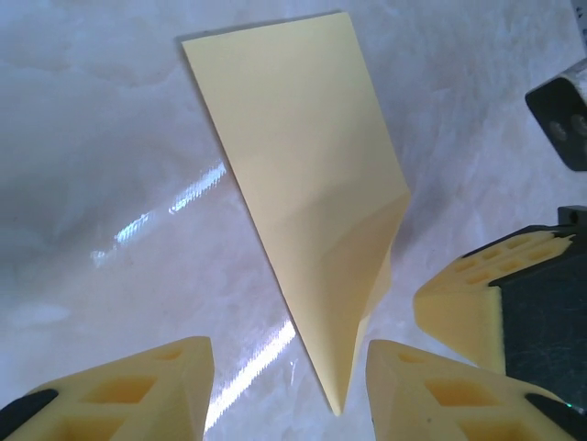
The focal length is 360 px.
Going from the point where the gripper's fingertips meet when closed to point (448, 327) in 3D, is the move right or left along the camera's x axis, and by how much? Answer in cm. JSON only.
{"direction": "right", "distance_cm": 6.1}

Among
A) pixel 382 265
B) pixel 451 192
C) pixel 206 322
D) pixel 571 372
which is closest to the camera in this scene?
pixel 571 372

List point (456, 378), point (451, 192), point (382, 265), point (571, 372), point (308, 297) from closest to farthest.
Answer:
point (456, 378) < point (571, 372) < point (308, 297) < point (382, 265) < point (451, 192)

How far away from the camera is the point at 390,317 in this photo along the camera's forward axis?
0.688ft

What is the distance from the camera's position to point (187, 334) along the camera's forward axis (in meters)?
0.149

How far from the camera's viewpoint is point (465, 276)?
0.144 meters

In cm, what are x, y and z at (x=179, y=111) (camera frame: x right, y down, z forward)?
(-4.4, -4.6, 14.7)

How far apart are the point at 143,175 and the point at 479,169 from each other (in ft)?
0.743

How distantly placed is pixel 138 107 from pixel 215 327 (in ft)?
0.310

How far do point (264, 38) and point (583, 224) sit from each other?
152mm

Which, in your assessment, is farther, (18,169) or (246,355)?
(246,355)

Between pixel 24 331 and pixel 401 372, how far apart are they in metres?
0.122

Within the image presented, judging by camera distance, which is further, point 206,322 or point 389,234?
point 389,234

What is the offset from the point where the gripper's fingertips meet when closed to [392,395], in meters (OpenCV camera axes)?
(0.020, 0.001, -0.021)

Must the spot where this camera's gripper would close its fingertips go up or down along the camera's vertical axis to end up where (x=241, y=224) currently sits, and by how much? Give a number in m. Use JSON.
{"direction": "up", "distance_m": 0.034}

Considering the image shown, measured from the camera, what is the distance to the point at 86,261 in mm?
130

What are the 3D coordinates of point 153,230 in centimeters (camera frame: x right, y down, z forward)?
(-5.3, 0.3, 14.2)

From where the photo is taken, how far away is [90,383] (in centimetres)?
6.6

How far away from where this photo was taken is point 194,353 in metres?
0.079

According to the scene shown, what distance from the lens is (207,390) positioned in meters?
0.089

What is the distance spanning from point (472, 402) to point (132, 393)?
6.7 centimetres

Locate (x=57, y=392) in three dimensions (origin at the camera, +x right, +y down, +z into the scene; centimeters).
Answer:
(-4.0, 3.0, 6.3)

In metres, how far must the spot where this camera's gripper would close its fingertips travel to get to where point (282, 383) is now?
0.089

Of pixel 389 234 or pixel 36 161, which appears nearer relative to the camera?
pixel 36 161

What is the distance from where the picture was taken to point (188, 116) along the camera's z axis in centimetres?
14.9

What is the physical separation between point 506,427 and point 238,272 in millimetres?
118

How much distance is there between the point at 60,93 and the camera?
125 mm
